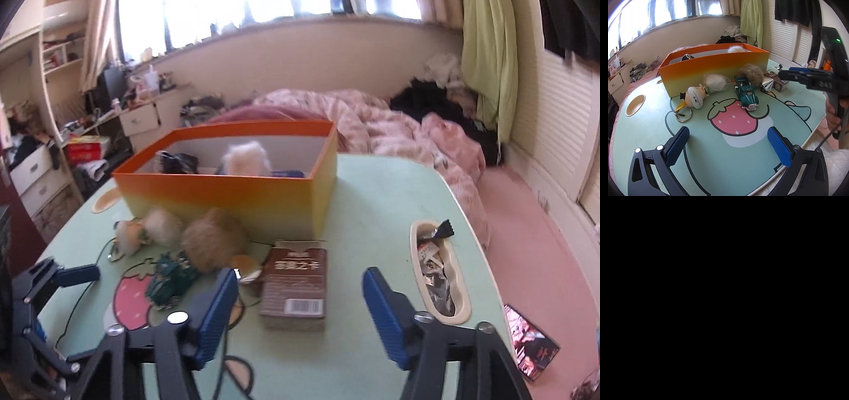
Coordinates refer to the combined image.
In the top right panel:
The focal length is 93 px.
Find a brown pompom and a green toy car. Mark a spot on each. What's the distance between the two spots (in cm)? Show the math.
Brown pompom: at (751, 73), depth ≈ 15.3 cm
Green toy car: at (747, 95), depth ≈ 14.0 cm
Offset in the image plane ≈ 4.0 cm
Depth offset = 15.3 − 14.0 = 1.3 cm
Total distance = √(offset in the image plane² + depth offset²) = √(4.0² + 1.3²) = 4.2 cm
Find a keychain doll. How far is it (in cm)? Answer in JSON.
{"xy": [695, 98], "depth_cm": 12.6}
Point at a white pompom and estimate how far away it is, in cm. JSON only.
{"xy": [716, 82], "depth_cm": 14.8}
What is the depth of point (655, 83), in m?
0.221
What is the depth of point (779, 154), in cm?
7.1
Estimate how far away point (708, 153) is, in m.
0.095
